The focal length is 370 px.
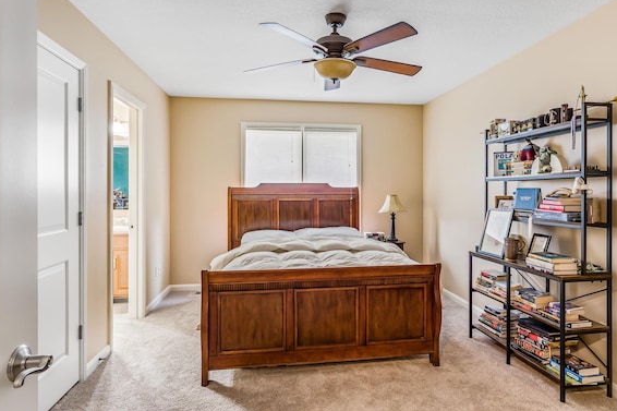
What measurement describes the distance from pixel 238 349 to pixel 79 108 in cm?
198

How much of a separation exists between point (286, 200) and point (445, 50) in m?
2.53

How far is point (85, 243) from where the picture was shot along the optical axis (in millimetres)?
2680

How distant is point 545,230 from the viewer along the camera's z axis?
9.57 feet

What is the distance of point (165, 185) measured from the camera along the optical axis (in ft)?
15.5

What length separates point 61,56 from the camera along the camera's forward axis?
2.37 m

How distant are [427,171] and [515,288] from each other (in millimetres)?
2504

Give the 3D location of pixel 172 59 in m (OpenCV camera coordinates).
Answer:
(-1.27, -1.37, 3.53)

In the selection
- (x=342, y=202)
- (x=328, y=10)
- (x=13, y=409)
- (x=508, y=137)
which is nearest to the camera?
(x=13, y=409)

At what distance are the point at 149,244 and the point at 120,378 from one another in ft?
5.68

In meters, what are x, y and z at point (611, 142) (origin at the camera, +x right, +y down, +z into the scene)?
(1.91, -0.40, 2.27)

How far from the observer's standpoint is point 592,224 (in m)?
2.29

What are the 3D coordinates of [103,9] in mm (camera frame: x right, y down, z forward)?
(-1393, -1333, 2574)

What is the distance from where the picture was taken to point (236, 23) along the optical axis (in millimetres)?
2751

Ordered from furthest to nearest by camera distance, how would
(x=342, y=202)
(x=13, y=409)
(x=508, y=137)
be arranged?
(x=342, y=202) > (x=508, y=137) > (x=13, y=409)

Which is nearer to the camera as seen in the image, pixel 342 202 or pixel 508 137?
pixel 508 137

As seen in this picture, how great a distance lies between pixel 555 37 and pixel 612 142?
1.03m

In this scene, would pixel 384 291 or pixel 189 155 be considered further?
pixel 189 155

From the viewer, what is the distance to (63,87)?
2422 mm

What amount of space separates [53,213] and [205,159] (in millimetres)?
2732

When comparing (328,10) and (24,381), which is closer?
(24,381)

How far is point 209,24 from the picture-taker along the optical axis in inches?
109

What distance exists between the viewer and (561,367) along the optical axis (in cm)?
227
